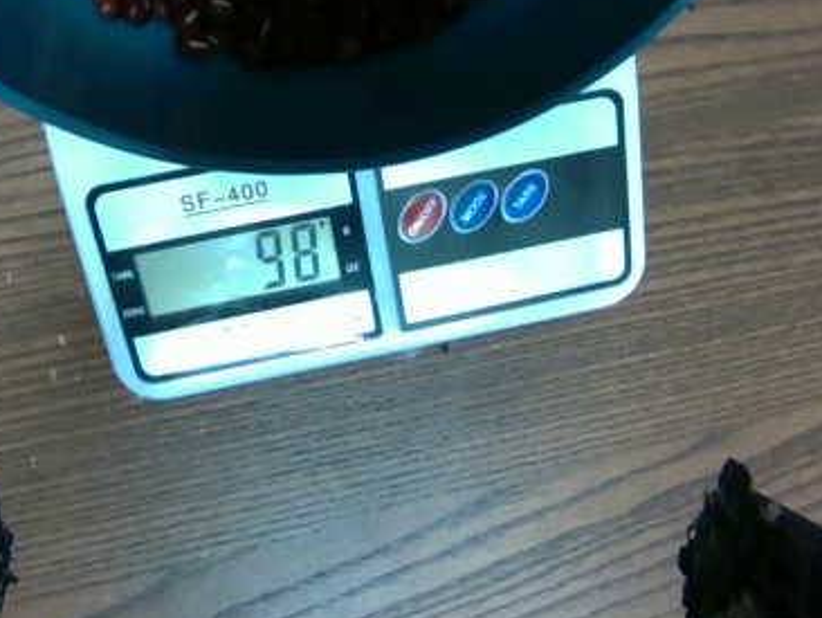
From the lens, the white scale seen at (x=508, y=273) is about 20 cm away.
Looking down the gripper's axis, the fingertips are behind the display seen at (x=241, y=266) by 10 cm.
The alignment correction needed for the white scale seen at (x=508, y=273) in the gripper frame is 4 cm to the right and 2 cm down.
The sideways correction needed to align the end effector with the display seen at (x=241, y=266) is 3 cm to the left.
